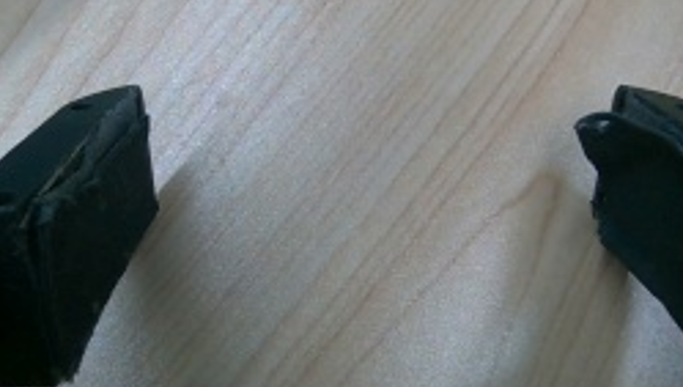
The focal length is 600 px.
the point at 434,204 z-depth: 10 centimetres
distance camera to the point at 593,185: 11 centimetres
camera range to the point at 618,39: 12 centimetres
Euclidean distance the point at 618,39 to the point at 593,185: 3 centimetres
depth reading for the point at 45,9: 12 centimetres
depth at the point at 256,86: 11 centimetres
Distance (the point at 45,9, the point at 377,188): 8 centimetres
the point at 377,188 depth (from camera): 10 centimetres
